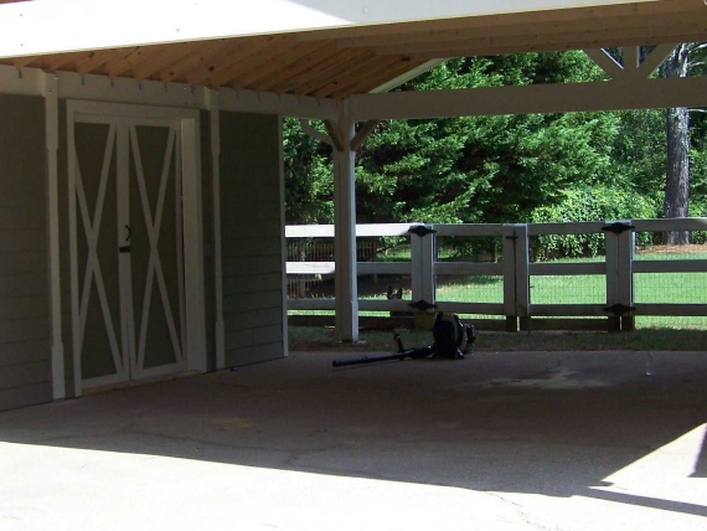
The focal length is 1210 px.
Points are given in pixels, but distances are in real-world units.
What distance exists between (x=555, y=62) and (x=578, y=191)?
3020 millimetres

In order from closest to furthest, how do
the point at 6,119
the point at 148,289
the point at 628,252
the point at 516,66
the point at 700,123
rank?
the point at 6,119 < the point at 148,289 < the point at 628,252 < the point at 516,66 < the point at 700,123

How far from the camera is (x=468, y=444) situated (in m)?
7.83

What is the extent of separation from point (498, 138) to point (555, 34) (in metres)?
13.6

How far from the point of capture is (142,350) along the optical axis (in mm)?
10704

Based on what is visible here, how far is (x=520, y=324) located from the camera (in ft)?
48.4

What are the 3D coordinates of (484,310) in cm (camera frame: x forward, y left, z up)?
(1489, -160, -55)

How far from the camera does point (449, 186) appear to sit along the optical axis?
24.0 metres

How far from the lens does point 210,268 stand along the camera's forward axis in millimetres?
11523

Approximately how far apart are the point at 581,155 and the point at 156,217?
1537cm

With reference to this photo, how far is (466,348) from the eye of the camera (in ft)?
40.6

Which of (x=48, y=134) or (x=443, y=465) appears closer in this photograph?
(x=443, y=465)

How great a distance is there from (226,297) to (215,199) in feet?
3.20

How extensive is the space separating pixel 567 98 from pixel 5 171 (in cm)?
569

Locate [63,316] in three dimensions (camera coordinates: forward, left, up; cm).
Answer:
(971, 236, -42)

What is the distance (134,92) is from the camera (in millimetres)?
10369

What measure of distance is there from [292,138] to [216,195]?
1132 cm

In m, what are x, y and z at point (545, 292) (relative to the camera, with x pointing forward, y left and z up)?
(17.05, -2.67, -0.37)

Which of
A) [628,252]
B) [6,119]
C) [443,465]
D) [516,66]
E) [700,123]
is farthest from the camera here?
[700,123]

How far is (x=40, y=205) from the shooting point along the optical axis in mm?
9430

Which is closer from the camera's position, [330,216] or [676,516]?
[676,516]

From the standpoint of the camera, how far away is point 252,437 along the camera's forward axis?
8.20 metres

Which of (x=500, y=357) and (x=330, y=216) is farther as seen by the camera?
(x=330, y=216)
